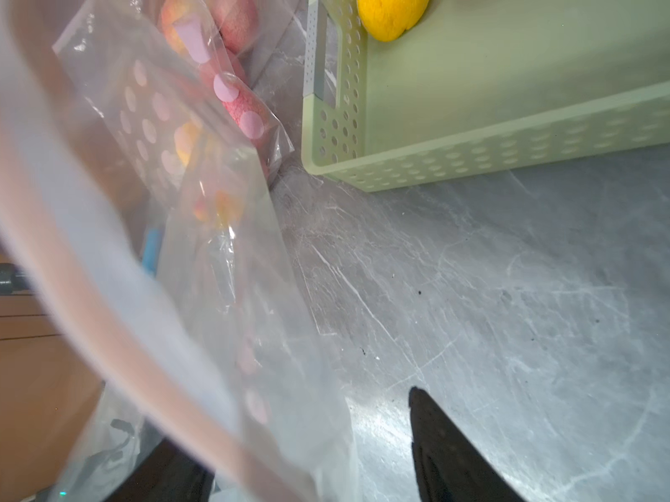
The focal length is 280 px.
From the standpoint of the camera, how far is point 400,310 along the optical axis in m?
0.249

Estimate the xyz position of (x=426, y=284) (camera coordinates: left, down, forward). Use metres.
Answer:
(-0.075, 0.026, 0.241)

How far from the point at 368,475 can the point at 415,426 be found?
0.203m

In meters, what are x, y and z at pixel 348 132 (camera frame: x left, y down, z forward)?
(-0.011, -0.101, 0.258)

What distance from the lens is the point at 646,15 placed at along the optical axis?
18.5cm

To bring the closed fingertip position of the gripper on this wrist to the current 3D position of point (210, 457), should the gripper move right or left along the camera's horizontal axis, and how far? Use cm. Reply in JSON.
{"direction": "left", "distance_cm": 3.2}

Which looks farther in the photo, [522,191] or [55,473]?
[55,473]

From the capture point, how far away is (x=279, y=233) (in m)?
0.338

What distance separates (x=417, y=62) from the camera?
0.260 m

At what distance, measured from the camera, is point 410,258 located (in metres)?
0.250

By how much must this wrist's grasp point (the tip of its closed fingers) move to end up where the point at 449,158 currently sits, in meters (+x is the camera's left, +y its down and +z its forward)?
(-0.080, -0.105, 0.092)

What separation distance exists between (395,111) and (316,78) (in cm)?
8.4

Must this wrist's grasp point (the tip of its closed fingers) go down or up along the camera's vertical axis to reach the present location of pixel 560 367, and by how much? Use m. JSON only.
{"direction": "down", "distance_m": 0.020}

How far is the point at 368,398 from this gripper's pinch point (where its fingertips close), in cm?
18.0

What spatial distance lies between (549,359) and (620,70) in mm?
176

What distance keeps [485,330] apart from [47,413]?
0.761 m

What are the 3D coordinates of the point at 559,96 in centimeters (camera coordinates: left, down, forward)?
(-15.3, -9.9, 20.4)

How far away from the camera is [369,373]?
0.849 feet

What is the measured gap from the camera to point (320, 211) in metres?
0.308

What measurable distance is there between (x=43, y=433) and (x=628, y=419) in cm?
83.1

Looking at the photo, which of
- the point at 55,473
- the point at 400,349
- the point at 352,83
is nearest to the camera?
the point at 400,349

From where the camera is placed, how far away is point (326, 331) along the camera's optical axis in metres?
0.287

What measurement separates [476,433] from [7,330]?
27.75 inches

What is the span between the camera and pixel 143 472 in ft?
0.200

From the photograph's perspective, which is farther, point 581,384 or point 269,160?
point 269,160

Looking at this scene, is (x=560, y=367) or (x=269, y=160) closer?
(x=560, y=367)

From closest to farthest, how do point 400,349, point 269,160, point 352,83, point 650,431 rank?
point 650,431 < point 400,349 < point 352,83 < point 269,160
